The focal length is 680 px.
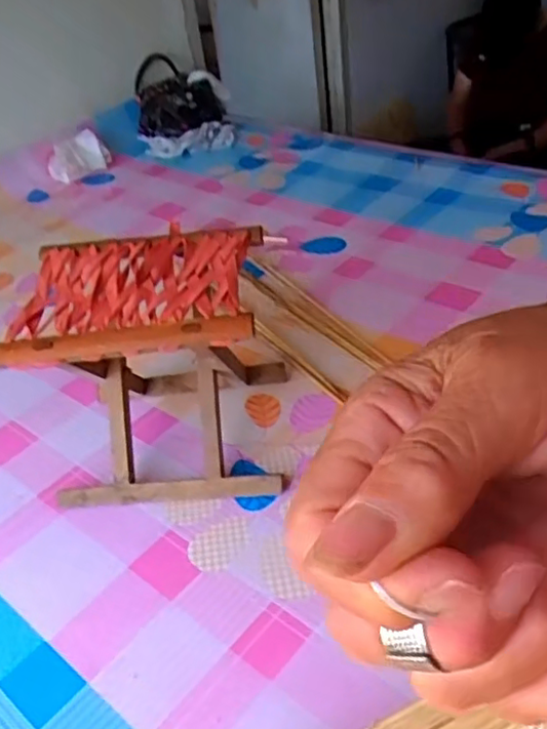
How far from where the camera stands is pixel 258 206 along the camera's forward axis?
1409 millimetres

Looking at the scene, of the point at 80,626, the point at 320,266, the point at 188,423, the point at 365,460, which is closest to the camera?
the point at 365,460

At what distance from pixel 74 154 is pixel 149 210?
0.300 metres

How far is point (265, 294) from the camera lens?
114.3 centimetres

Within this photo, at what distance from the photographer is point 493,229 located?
1183mm

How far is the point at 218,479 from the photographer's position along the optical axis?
0.818m

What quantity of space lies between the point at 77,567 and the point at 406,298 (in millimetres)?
659

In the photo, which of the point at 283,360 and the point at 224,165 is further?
the point at 224,165

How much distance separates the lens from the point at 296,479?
0.843 m

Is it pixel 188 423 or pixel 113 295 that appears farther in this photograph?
pixel 188 423

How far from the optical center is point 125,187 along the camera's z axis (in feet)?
5.242

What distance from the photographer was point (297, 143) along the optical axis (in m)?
1.583

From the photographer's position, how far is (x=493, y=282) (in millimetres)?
1067

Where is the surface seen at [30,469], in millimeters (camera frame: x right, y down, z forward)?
(-328, 142, 914)

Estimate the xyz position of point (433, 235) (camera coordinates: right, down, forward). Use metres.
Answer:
(0.286, -0.230, 1.209)

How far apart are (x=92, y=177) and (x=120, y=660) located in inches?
45.65

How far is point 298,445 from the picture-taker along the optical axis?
88.0 cm

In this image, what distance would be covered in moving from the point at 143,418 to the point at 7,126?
95.4cm

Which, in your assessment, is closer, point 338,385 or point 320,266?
point 338,385

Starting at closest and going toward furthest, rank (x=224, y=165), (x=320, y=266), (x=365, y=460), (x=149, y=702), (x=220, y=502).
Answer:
(x=365, y=460), (x=149, y=702), (x=220, y=502), (x=320, y=266), (x=224, y=165)

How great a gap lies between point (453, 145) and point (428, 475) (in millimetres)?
2257

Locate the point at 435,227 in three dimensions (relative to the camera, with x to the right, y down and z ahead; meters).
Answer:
(0.296, -0.251, 1.238)

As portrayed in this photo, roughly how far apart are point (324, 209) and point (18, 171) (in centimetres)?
76.6
